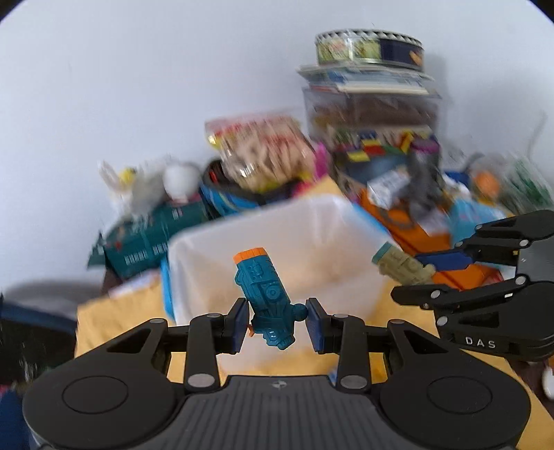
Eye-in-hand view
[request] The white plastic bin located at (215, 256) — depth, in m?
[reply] 0.375
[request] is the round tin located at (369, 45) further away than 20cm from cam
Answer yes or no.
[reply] Yes
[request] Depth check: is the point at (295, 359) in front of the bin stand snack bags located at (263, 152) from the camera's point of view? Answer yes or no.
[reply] Yes
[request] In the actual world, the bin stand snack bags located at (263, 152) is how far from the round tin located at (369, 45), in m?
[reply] 0.322
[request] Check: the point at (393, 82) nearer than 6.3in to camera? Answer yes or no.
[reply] No
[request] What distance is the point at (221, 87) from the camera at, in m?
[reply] 0.554
